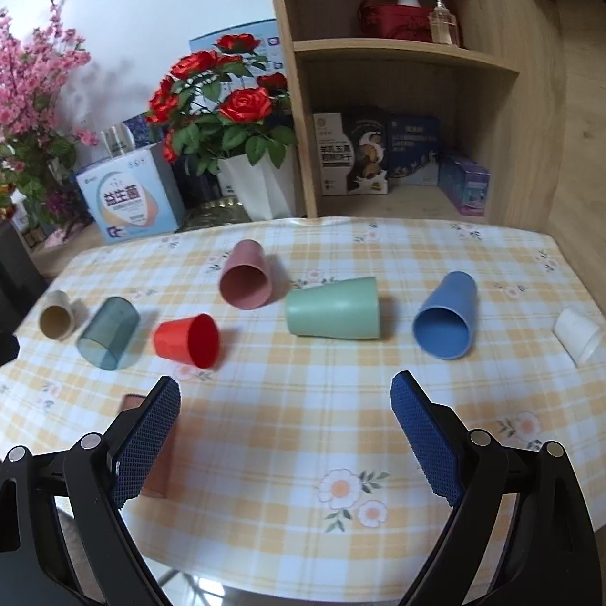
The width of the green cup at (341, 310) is 62 mm.
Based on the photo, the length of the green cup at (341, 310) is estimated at 104 mm.
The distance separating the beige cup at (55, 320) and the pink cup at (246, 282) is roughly 381 mm.
